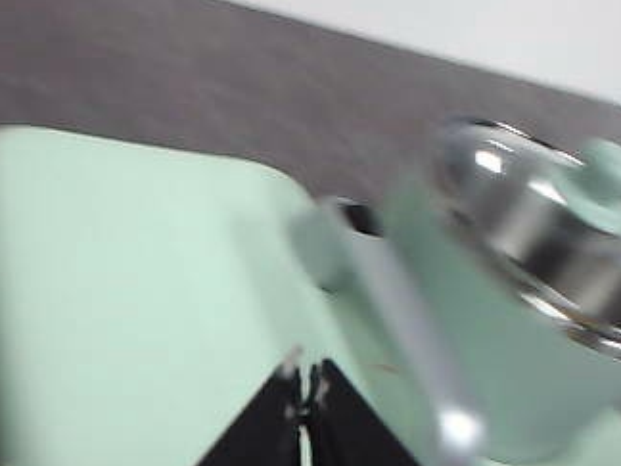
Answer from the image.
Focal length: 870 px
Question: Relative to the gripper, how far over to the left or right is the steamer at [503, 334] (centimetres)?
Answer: 8.2cm to the right

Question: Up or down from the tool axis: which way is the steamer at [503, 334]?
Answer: down

